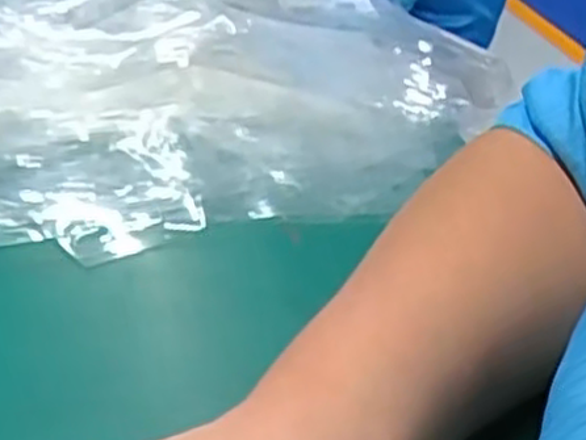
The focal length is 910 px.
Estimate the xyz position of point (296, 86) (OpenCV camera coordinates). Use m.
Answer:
(0.003, -0.079, 0.544)

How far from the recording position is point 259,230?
453 millimetres

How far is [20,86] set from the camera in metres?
0.542

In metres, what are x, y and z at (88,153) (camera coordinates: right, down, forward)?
(-0.110, -0.036, 0.512)

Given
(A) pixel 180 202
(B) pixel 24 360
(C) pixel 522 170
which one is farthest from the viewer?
(A) pixel 180 202

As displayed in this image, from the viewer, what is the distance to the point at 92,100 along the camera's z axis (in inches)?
21.30

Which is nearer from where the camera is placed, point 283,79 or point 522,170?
point 522,170

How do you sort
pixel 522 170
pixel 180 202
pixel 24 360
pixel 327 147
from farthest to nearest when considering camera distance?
pixel 327 147 > pixel 180 202 > pixel 24 360 > pixel 522 170

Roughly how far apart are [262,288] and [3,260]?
0.120 m

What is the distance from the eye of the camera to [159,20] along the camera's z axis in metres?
0.593

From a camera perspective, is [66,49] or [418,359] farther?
[66,49]

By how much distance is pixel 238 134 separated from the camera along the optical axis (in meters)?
0.534

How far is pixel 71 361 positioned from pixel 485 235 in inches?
7.02

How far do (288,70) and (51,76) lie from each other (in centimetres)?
13.5

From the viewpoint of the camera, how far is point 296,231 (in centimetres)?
45.0

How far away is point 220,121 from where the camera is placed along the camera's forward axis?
537mm

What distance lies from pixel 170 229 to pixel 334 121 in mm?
135

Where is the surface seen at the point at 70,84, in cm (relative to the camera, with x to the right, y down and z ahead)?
(-12.7, -7.7, 54.7)

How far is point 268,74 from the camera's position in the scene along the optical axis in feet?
1.772

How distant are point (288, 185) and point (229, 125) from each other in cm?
6.9

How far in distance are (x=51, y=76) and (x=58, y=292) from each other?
0.178 meters

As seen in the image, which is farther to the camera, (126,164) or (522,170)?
(126,164)

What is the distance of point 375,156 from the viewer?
52.2cm
